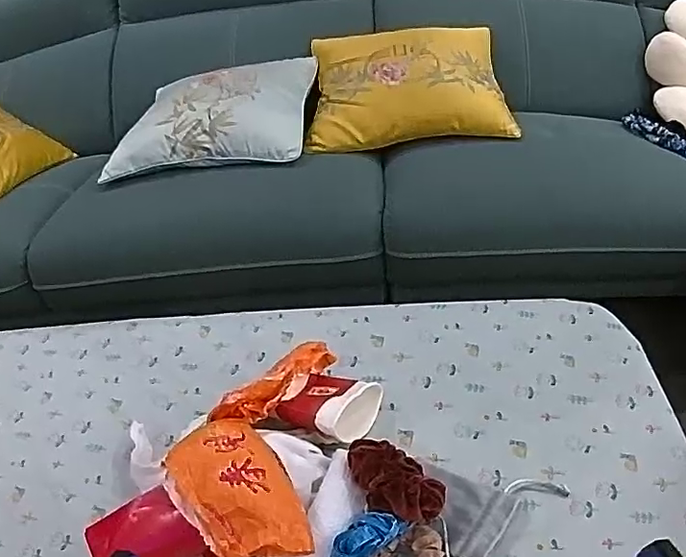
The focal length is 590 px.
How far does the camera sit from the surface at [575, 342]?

582 mm

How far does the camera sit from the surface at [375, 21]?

1432 mm

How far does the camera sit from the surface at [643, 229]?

974 mm

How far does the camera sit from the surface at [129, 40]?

1482 mm

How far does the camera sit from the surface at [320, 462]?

446 mm

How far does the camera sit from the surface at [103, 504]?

455 mm

